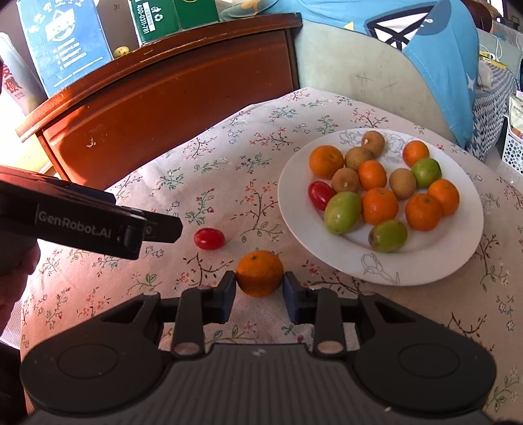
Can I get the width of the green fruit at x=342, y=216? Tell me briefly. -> Just about 28 mm.
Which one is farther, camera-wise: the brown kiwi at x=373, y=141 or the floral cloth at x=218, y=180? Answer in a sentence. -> The floral cloth lies farther out.
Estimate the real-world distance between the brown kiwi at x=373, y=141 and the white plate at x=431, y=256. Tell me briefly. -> Roughly 135 mm.
